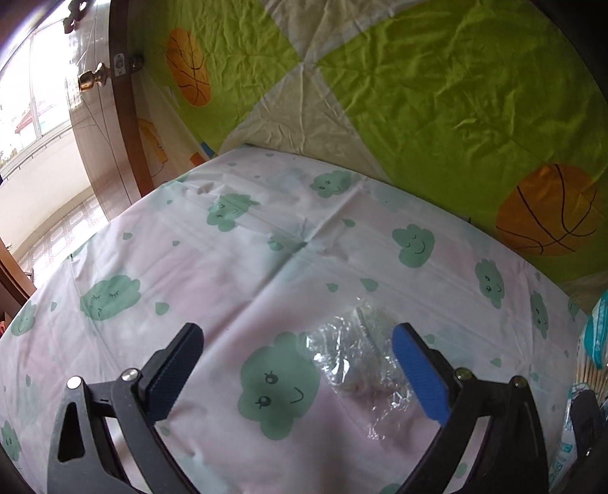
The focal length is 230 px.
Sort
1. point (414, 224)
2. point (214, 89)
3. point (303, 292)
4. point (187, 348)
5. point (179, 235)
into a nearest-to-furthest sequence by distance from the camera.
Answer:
point (187, 348)
point (303, 292)
point (179, 235)
point (414, 224)
point (214, 89)

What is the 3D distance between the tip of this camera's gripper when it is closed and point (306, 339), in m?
0.017

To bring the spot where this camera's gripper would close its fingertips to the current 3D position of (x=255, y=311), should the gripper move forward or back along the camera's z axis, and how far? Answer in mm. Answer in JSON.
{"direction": "forward", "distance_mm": 19}

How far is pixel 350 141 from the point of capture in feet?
0.783

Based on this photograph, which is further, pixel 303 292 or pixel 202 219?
pixel 202 219

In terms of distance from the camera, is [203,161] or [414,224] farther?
[203,161]

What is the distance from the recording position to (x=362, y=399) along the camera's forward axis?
11.2 centimetres

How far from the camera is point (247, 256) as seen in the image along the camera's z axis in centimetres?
18.2

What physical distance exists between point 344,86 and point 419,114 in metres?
0.081

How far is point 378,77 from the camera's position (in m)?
0.160

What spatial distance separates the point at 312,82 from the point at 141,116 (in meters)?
0.466

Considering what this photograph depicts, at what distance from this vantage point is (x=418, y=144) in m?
0.190

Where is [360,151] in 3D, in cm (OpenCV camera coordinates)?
(7.3, -12.6, 24.3)

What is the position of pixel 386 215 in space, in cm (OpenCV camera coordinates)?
(9.6, -4.8, 23.4)

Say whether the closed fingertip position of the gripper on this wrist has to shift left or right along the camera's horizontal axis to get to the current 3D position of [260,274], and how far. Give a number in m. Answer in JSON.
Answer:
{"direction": "left", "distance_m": 0.027}

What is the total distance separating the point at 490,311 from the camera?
15.5 cm

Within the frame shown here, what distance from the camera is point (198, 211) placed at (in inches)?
8.69

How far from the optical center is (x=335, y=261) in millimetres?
183

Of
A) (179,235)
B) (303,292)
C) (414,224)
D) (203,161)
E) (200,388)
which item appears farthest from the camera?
(203,161)

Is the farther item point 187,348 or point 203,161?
point 203,161

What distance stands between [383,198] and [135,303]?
0.894ft

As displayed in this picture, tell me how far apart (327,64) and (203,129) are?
0.292m

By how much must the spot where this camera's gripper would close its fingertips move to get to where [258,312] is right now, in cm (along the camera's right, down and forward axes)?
(-2.5, 0.0, 1.8)

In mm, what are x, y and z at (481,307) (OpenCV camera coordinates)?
(167, 43, 158)

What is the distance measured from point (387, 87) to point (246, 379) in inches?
10.34

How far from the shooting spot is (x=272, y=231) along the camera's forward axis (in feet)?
0.667

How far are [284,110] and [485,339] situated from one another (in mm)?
328
